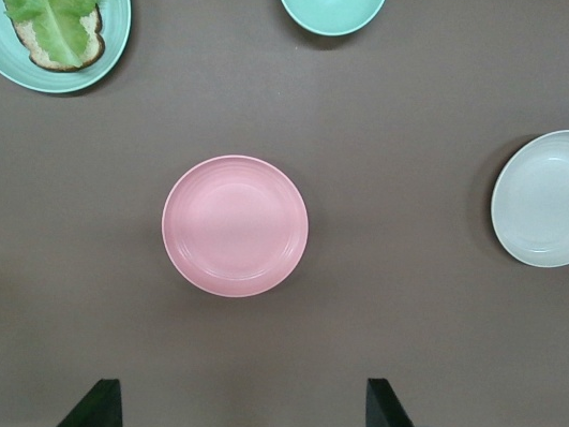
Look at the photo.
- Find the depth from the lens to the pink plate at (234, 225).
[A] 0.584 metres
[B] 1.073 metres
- A
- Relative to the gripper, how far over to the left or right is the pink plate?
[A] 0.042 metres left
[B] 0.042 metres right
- A
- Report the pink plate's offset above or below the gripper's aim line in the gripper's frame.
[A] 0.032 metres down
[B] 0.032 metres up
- B
